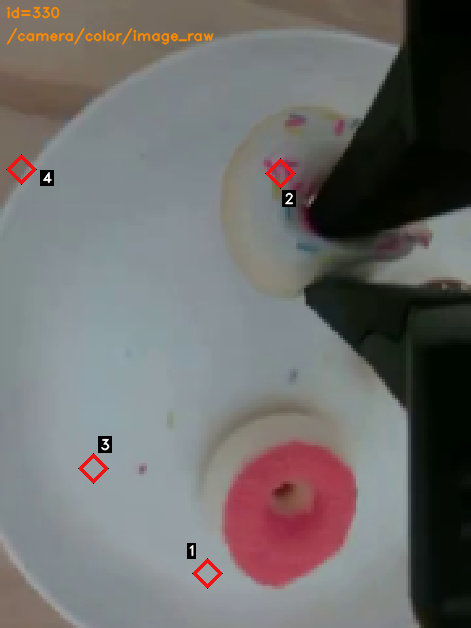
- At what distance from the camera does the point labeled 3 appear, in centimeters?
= 13.4
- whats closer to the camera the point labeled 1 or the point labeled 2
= point labeled 2
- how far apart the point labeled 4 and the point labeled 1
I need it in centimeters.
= 14.5
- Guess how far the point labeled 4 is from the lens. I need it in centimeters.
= 13.0
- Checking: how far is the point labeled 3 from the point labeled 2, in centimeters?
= 10.5
